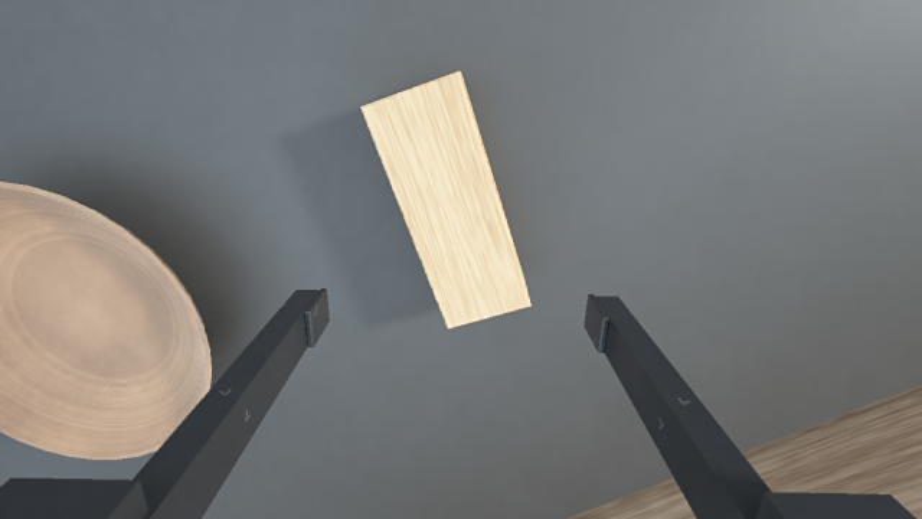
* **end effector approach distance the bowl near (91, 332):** 128 mm
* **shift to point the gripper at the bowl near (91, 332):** 233 mm left and 81 mm down
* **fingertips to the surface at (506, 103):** 134 mm
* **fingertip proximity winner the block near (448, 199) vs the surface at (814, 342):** the block near (448, 199)
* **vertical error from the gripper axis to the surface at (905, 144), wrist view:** 36 mm up
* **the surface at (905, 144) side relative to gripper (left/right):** right
